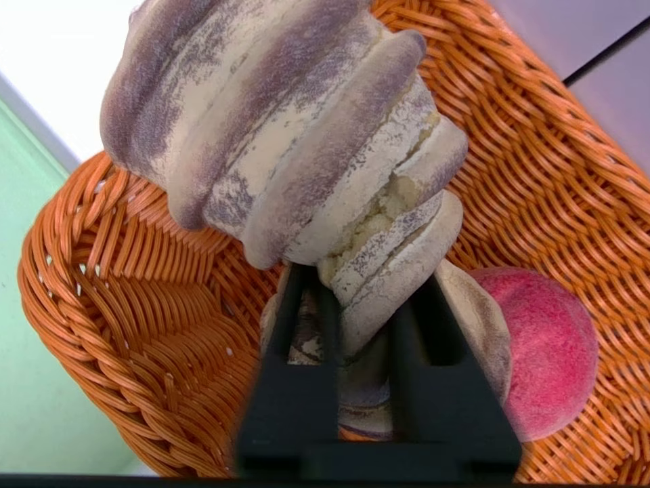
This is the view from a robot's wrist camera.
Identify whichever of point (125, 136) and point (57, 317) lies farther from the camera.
point (57, 317)

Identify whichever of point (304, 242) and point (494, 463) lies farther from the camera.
point (304, 242)

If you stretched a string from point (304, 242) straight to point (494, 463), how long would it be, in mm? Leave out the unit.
47

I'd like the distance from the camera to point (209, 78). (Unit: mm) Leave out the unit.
77

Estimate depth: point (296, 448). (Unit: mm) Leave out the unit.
61

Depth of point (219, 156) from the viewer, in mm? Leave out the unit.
79

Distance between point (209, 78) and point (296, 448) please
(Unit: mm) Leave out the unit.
62

